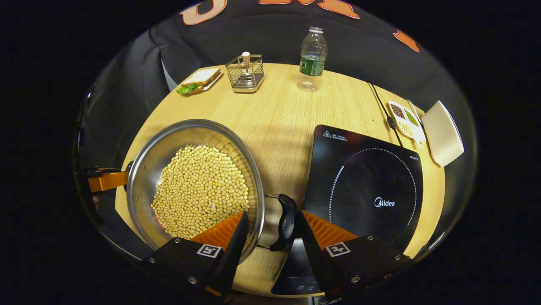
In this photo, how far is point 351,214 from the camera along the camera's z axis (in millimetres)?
143

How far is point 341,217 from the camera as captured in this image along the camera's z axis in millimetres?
143

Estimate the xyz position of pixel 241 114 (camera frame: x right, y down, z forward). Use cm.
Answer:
(-6.7, -10.6, 29.4)

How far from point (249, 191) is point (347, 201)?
14.0 centimetres

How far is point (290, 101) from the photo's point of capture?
0.309 m

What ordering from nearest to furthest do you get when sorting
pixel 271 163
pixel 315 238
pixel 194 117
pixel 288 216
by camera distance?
pixel 315 238 → pixel 288 216 → pixel 271 163 → pixel 194 117

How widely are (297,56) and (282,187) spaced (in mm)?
525

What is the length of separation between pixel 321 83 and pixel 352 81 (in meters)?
0.163

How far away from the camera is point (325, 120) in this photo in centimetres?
27.9

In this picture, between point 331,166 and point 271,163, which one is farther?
point 271,163

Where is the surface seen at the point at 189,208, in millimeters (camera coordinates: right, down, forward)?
(-134, 100, 178)

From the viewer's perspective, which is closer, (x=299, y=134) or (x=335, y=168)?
(x=335, y=168)

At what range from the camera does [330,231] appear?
9.2 cm

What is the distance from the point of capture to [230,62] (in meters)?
0.262

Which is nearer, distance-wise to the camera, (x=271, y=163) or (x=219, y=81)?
(x=271, y=163)

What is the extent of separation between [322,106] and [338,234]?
0.313 meters

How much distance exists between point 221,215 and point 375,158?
0.268 metres

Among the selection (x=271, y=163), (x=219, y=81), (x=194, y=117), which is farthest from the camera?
(x=219, y=81)

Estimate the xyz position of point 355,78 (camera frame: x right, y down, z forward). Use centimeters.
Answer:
(35.0, -35.9, 38.8)

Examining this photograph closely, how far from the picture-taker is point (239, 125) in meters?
0.280

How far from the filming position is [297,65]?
1.391ft

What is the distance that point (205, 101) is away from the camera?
32.2cm
